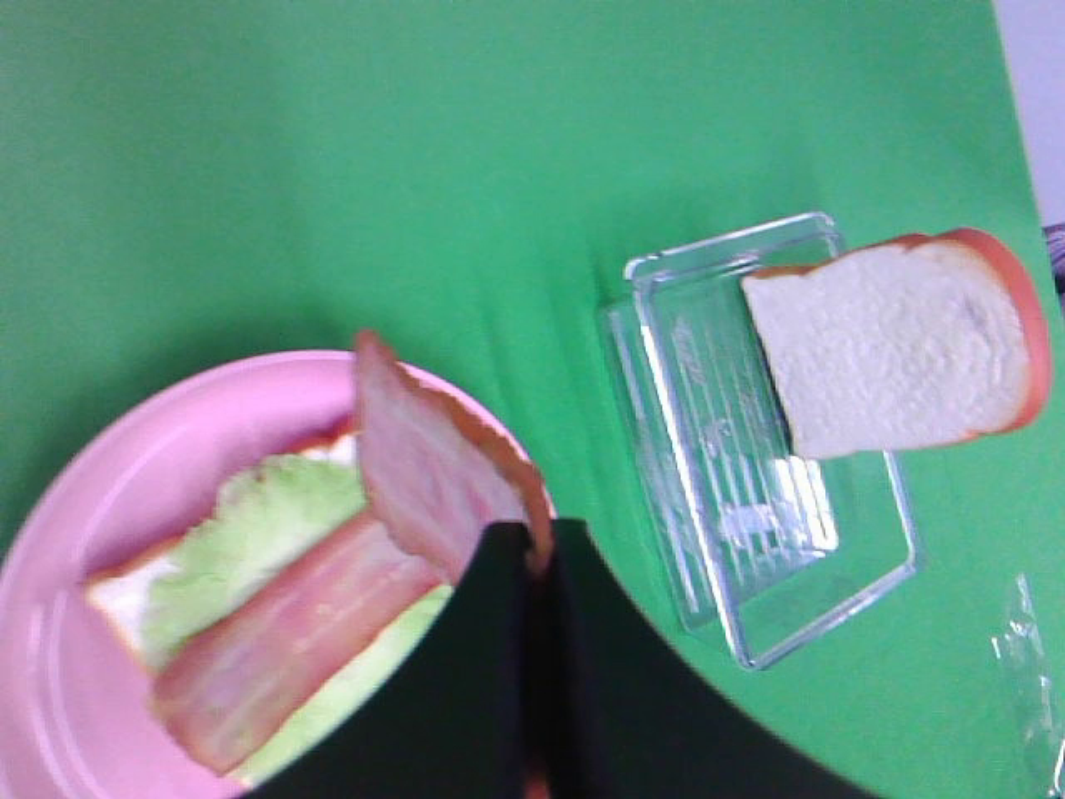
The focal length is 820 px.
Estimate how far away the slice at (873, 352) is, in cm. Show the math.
Real span ≈ 13.1 cm
Edge pixels: (772, 377), (1043, 313)
Apparent span = √((1043 − 772)² + (377 − 313)²) = 278 px
Depth = focal length × real span / apparent span = 820 × 13.1 / 278 = 38.6 cm
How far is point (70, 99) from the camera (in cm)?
30.5
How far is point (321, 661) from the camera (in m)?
0.299
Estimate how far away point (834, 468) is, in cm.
47.5
